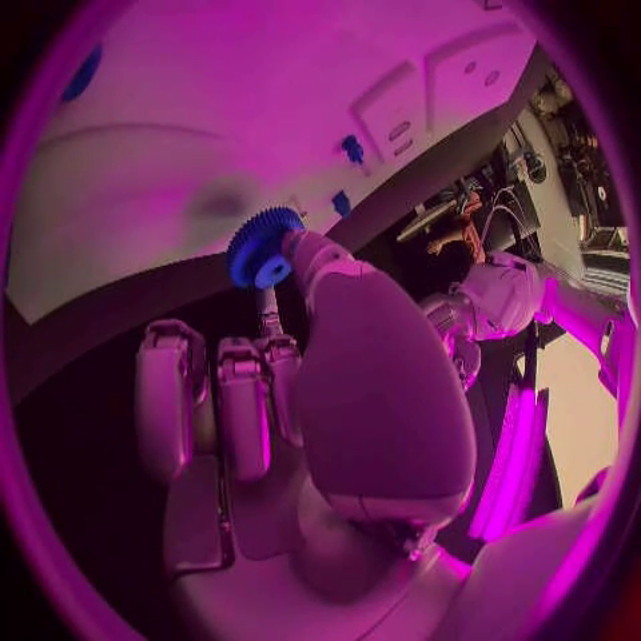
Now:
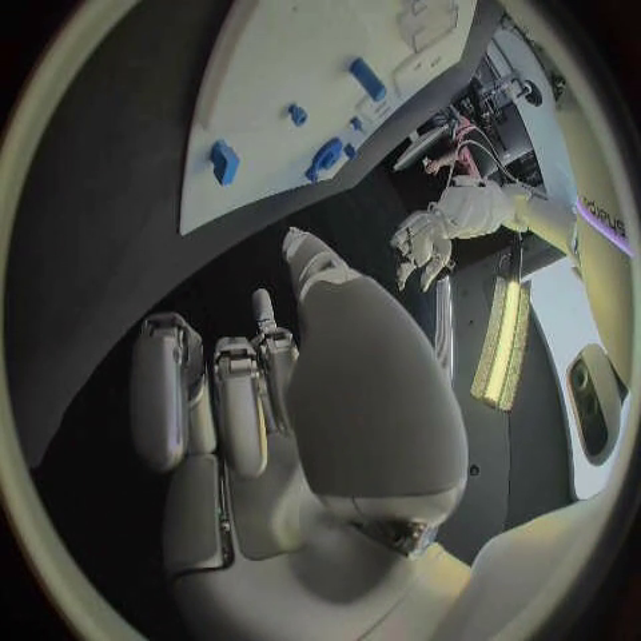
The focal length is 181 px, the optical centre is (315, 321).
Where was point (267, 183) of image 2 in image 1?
[164, 234]
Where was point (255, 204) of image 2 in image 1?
[161, 268]
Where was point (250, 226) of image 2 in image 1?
[171, 295]
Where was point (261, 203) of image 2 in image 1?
[173, 266]
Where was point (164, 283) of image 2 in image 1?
[47, 355]
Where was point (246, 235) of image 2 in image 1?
[171, 305]
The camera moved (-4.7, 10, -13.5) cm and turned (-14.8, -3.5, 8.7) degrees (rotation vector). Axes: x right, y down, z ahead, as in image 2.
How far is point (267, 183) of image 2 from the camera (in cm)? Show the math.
In image 1: (164, 234)
Lens distortion: too large to triangulate
Depth ~ 23.0 cm
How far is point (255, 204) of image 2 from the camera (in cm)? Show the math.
In image 1: (161, 268)
Lens distortion: too large to triangulate
Depth ~ 26.3 cm
